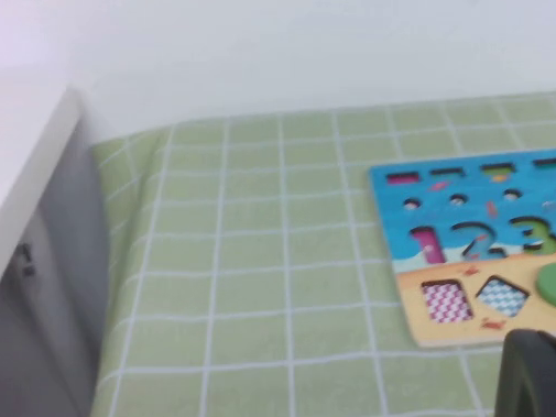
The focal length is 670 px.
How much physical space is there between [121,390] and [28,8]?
0.35m

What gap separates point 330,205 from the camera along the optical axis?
0.49 metres

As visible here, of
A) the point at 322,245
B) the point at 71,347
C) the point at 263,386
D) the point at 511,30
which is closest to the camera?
the point at 263,386

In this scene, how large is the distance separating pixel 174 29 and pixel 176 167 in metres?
0.12

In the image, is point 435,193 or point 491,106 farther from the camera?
point 491,106

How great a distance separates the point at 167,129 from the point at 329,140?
15.1 cm

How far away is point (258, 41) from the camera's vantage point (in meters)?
0.58

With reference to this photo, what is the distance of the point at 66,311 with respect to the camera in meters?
0.69

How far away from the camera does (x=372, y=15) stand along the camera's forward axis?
0.57 meters

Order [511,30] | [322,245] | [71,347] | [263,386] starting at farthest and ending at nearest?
[71,347], [511,30], [322,245], [263,386]

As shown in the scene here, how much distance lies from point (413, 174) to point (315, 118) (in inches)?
5.09

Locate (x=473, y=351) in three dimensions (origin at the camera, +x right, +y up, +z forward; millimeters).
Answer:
(108, -79, 367)

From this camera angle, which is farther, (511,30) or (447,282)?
(511,30)

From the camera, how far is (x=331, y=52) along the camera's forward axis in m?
0.59

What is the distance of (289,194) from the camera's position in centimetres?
50.8

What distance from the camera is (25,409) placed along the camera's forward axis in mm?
767

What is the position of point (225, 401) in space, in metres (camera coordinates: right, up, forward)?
(-0.028, -0.102, 0.355)

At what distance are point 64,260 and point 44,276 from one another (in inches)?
2.75

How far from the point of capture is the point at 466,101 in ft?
1.99

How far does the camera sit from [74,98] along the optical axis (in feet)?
2.00

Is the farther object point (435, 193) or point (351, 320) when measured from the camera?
point (435, 193)

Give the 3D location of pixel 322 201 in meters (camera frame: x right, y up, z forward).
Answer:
(0.033, 0.005, 0.496)

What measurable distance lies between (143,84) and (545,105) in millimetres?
357
